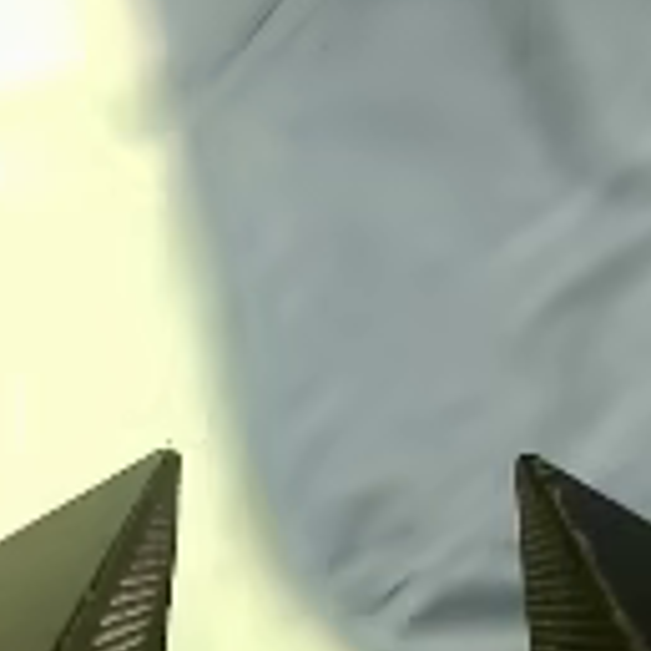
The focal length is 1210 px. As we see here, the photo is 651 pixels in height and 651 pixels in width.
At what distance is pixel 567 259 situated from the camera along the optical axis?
269 mm

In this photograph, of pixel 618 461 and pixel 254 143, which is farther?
pixel 618 461

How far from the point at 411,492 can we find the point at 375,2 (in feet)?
0.44

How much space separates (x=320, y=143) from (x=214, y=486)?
9.4 cm

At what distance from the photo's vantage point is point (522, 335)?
0.28 m

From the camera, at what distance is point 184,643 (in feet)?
1.05

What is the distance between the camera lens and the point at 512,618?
351 millimetres

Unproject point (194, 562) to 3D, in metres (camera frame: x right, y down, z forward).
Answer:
(-0.032, 0.059, 0.302)

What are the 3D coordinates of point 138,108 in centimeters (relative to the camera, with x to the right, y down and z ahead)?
(-3.3, -3.9, 21.9)

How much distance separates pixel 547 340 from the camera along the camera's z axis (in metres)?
0.28

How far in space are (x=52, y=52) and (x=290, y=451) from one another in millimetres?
115

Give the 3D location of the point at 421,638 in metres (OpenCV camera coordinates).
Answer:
(0.027, 0.089, 0.346)

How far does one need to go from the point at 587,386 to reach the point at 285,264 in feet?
0.30

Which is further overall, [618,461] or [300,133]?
[618,461]

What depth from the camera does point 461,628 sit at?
34.8 cm

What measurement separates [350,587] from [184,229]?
0.417 ft

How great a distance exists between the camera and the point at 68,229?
23.3 cm

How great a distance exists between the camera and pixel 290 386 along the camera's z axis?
10.74 inches

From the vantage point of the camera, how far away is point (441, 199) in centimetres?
25.0

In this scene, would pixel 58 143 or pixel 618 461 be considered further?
pixel 618 461

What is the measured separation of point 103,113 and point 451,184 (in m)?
0.07
